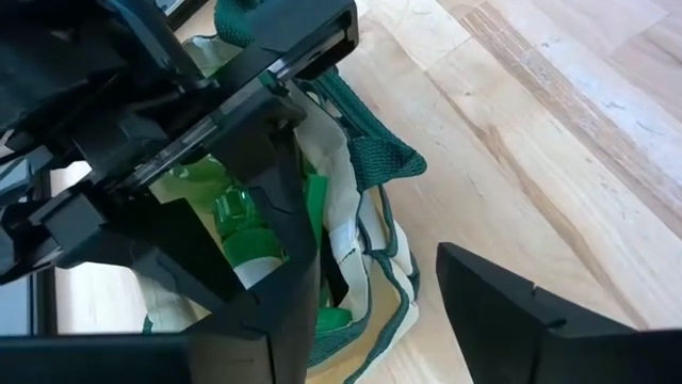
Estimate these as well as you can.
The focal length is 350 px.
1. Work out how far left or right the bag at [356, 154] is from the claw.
0.5 centimetres left to line up with the bag at [356, 154].
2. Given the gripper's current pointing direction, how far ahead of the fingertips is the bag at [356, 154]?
Roughly 5.3 centimetres ahead of the tips.
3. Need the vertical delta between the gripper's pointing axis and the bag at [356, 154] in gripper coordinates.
Jog 2.0 centimetres up.
